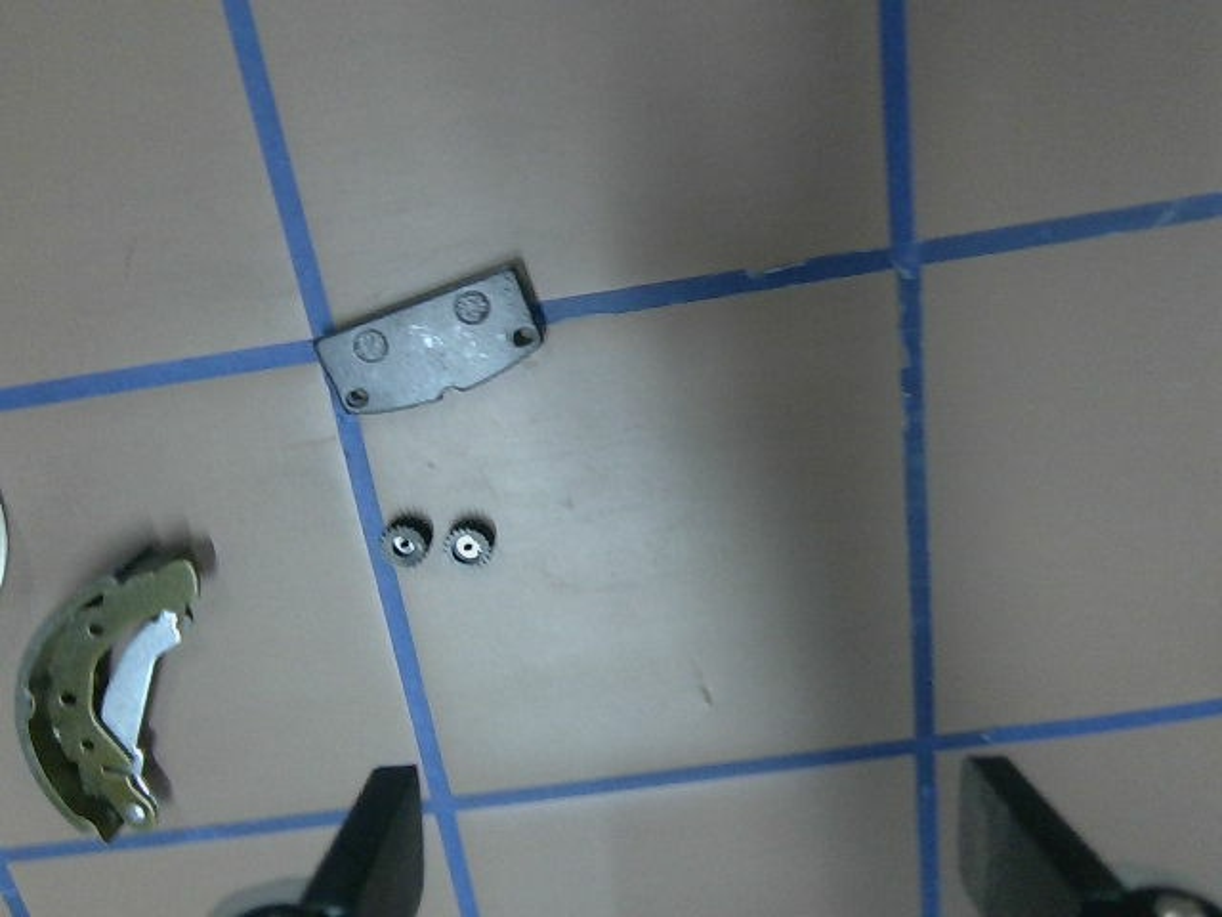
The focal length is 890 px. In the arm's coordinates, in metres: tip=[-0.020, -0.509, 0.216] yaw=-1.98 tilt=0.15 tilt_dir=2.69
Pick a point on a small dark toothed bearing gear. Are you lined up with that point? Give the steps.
Small dark toothed bearing gear: at (409, 535)
Going straight down, the gripper lands at: (650, 451)
Error right in the picture ≈ -0.106 m
Error up in the picture ≈ -0.034 m
Picture right, in the arm's axes = (cos(yaw), sin(yaw)) = (cos(-1.98), sin(-1.98)) = (-0.398, -0.917)
Picture up, in the arm's axes = (-sin(yaw), cos(yaw)) = (0.917, -0.398)
Move = error right × picture right + error up × picture up = -0.106 × (-0.398, -0.917) + (-0.034) × (0.917, -0.398) = (0.011, 0.111) m
Target = tip + move = (-0.020, -0.509) + (0.011, 0.111) = (-0.009, -0.398) m
Length of the move = √(0.011² + 0.111²) = 0.112 m
Lined up (within 0.02 m)? 0.112 ≥ 0.02, so no
